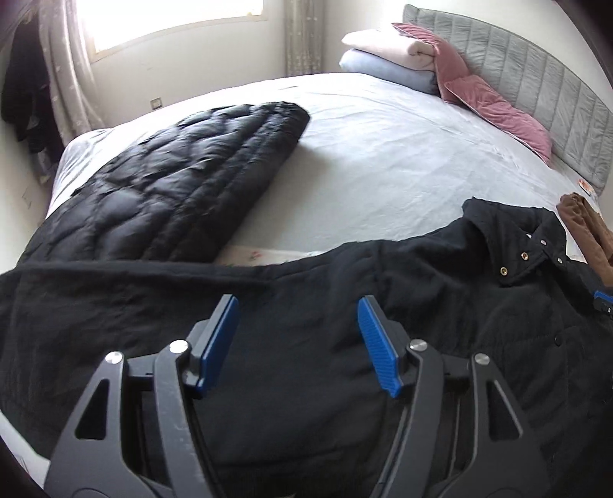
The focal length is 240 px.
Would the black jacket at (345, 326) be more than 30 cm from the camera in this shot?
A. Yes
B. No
B.
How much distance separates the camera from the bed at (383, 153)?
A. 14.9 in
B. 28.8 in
A.
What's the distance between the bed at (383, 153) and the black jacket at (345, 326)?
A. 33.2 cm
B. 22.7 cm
A.
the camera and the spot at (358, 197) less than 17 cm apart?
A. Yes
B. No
B.
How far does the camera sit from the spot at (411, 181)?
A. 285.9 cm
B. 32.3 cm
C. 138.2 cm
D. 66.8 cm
B.
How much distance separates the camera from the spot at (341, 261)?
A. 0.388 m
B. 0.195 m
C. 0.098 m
B.
